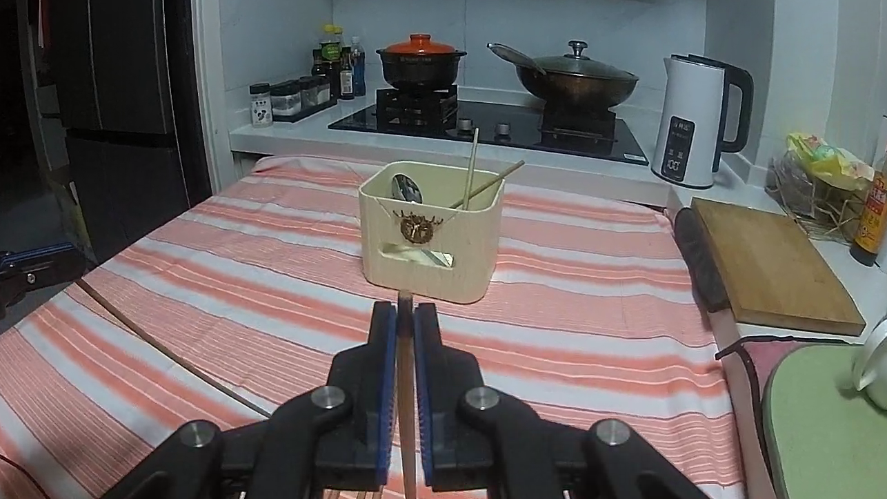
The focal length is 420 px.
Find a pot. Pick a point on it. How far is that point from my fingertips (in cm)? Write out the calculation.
Where the fingertips would meet: at (405, 317), depth ~ 12.9 cm
Pot: at (418, 64), depth ~ 103.9 cm
Forward = object depth - fingertip depth = 103.9 - 12.9 = 91.0 cm
Right of the fingertips ~ 4.2 cm
Down from the fingertips ~ -38.2 cm
Total distance = sqrt(forward**2 + right**2 + down**2) = sqrt(91.0**2 + 4.2**2 + (-38.2)**2) = 98.8 cm
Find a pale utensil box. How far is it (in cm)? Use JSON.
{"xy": [403, 232], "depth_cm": 48.8}
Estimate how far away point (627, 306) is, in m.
0.46
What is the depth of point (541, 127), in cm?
99.5
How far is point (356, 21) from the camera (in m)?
1.39
